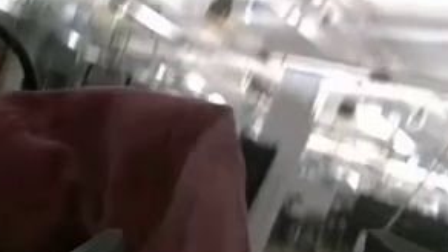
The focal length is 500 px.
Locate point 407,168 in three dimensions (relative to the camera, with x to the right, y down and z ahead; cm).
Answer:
(142.9, 33.6, 395.9)

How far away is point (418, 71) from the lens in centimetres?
412.5

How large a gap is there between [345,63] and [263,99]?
2.555 ft

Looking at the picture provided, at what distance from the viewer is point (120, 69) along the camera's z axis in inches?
179.69

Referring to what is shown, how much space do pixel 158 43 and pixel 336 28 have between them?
5.258 ft

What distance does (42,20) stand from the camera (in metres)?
4.223

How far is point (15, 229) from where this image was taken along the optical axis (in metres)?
0.202

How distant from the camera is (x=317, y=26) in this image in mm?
4447

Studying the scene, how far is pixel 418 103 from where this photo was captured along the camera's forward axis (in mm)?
4048

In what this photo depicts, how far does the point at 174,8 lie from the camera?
15.368 ft

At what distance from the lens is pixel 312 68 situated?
177.22 inches

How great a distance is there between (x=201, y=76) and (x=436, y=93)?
202.9 centimetres

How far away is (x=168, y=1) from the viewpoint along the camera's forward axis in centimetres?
465.3

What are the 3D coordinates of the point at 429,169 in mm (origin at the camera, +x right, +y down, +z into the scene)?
(1566, 341, 3886)

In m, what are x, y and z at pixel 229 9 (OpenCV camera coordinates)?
(0.041, -1.059, 4.681)

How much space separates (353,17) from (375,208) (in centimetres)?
173.0
